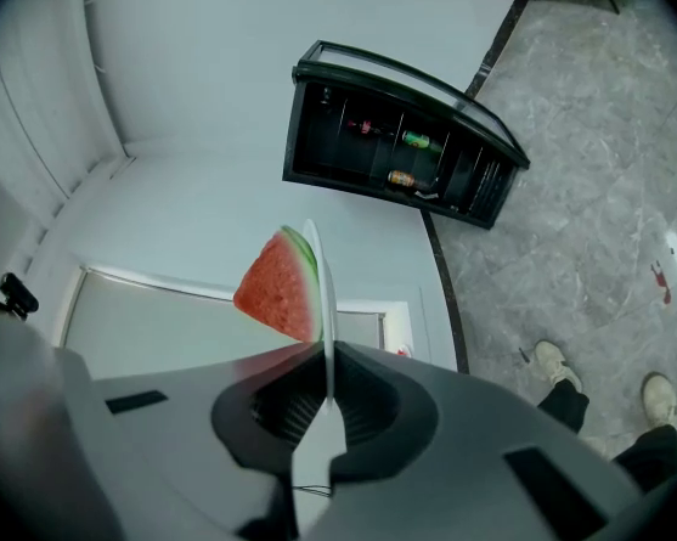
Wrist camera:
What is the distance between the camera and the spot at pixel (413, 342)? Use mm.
836 mm.
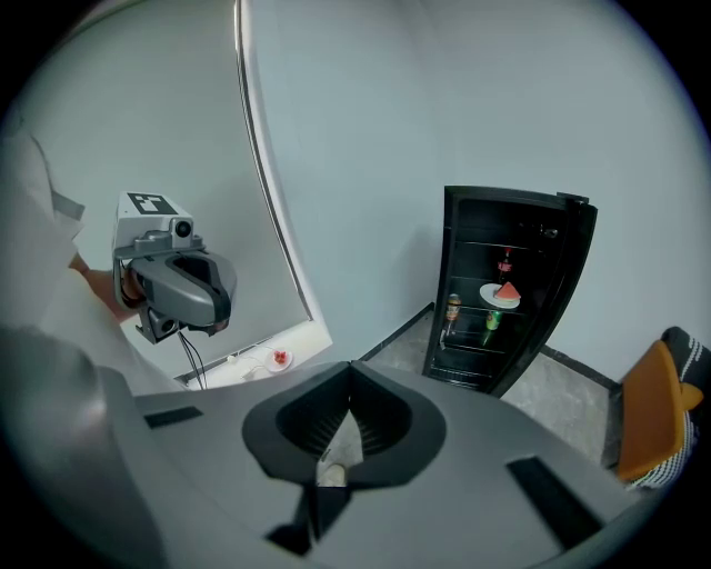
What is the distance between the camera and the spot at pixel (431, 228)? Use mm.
1015 mm.
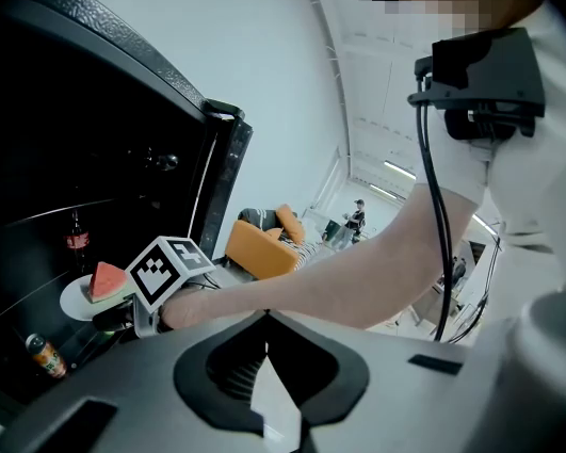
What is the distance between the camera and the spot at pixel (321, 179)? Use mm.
3128 mm.
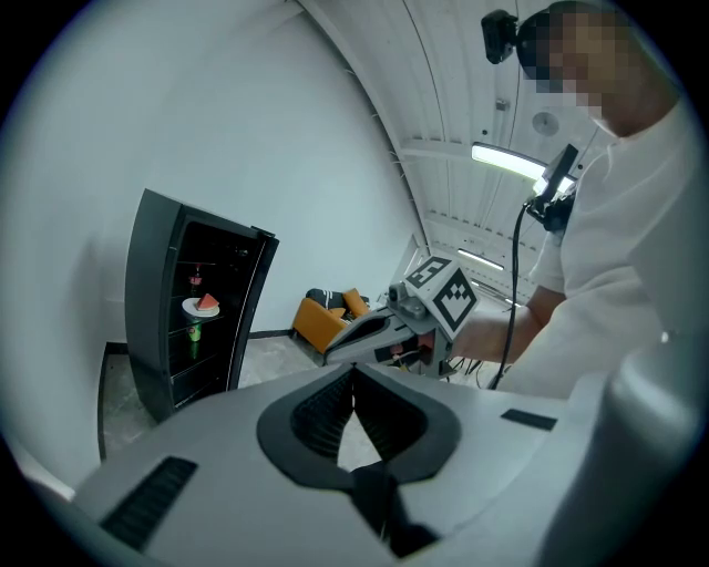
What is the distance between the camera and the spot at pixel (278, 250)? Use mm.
1309 mm.
